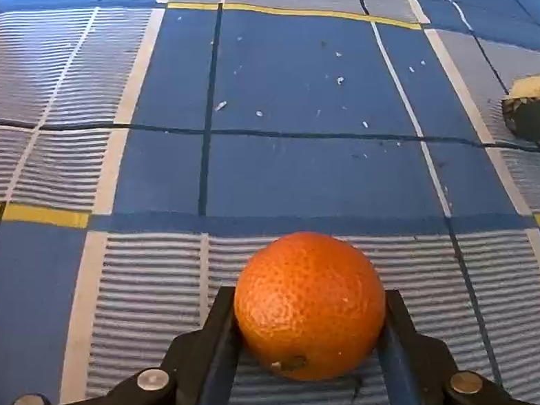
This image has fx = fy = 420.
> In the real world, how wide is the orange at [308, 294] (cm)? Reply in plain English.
Measured across, the orange at [308, 294] comes to 3.8 centimetres.
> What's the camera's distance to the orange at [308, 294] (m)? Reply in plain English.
From the viewpoint of this photo, the orange at [308, 294] is 0.097 metres away.
